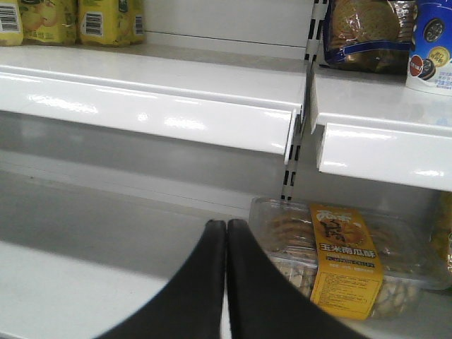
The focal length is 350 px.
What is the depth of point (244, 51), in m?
0.56
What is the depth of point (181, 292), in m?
0.07
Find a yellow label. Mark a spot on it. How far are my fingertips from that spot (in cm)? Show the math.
Where the fingertips would meet: pixel (225, 245), depth ≈ 12.0 cm
Yellow label: pixel (349, 279), depth ≈ 40.7 cm
Ahead = object depth - fingertip depth = 40.7 - 12.0 = 28.7 cm
Right of the fingertips ≈ 14.4 cm
Down from the fingertips ≈ 11.0 cm
Straight-line distance = √(ahead² + right² + down²) = √(28.7² + 14.4² + 11.0²) = 33.9 cm
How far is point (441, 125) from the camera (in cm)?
19.6
